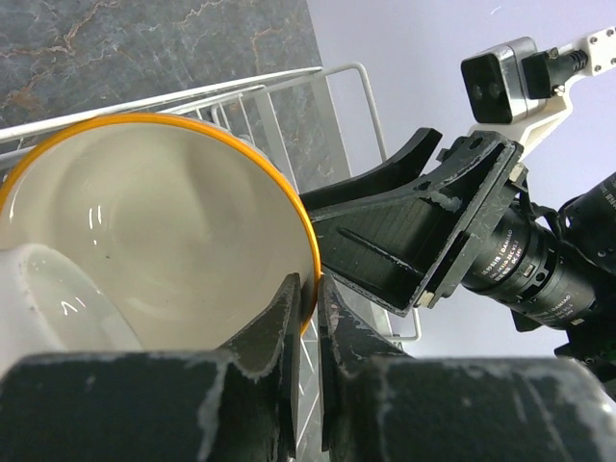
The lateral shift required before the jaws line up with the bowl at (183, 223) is 2.1 inches to the left.
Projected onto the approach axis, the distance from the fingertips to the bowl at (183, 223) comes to 0.9 inches.
